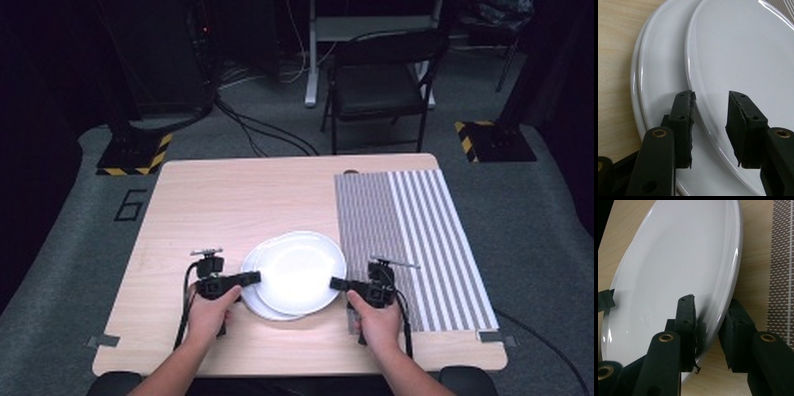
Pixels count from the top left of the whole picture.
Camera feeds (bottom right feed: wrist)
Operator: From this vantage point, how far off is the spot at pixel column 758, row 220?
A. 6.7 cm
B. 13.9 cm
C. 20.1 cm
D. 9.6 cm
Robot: B
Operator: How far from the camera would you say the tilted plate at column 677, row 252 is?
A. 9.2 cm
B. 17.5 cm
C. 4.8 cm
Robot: B
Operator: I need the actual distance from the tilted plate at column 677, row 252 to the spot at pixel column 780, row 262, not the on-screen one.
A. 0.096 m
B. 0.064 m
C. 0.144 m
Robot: A
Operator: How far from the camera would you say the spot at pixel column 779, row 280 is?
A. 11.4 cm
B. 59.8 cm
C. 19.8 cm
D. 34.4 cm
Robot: A
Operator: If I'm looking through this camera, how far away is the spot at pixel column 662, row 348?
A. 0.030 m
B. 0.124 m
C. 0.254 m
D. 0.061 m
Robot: D
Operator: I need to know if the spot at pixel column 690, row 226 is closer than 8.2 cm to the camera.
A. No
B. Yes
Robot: A
